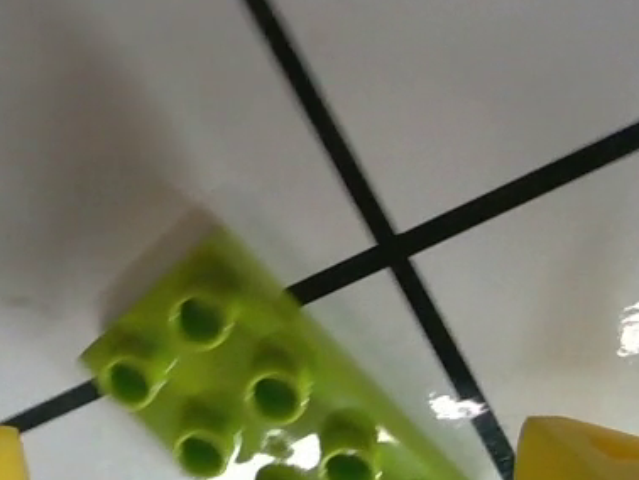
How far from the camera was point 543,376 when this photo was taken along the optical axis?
0.109 metres

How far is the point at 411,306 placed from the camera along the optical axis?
4.23 inches

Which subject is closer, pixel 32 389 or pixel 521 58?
pixel 521 58

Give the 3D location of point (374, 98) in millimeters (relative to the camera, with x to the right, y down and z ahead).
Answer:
(8, -21, 98)

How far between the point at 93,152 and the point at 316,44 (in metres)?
0.039

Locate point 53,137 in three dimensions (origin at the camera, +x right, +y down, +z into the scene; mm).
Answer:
(-43, -17, 104)

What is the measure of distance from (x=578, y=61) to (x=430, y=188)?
0.027 metres

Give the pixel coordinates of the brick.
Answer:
(279, 452)

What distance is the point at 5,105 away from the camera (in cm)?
10.3

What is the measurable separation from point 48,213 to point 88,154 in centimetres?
1.3

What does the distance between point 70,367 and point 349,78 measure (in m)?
0.070

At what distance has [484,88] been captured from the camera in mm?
97

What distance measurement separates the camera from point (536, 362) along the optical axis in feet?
0.355

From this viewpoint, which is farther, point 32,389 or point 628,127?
point 32,389

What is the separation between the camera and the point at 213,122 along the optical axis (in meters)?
0.101

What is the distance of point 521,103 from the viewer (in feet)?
0.318

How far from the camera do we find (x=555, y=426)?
0.288ft
